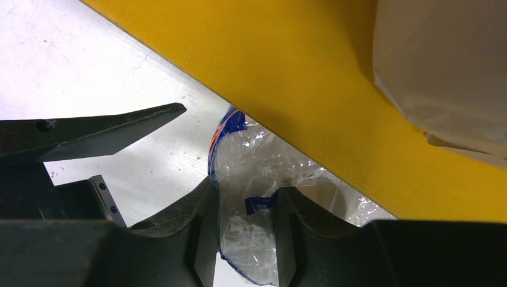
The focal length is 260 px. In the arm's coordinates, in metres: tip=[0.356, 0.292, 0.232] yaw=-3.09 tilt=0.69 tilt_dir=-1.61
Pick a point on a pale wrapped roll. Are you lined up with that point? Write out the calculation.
Pale wrapped roll: pixel (442, 66)
Where the gripper would land if lowered straight down: (246, 174)
Error right in the image ≈ 0.044 m
Error up in the image ≈ 0.053 m
Image right, in the arm's axes = (cos(yaw), sin(yaw)) = (cos(-3.09), sin(-3.09)) = (-0.999, -0.052)
Image up, in the arm's axes = (-sin(yaw), cos(yaw)) = (0.052, -0.999)
Move = error right * image right + error up * image up = 0.044 * (-0.999, -0.052) + 0.053 * (0.052, -0.999) = (-0.041, -0.055) m
Target = tip + move = (0.356, 0.292) + (-0.041, -0.055) = (0.315, 0.237) m
Length of the move = sqrt((-0.041)^2 + (-0.055)^2) = 0.069 m
Lined up (within 0.02 m)? 0.069 >= 0.02, so no
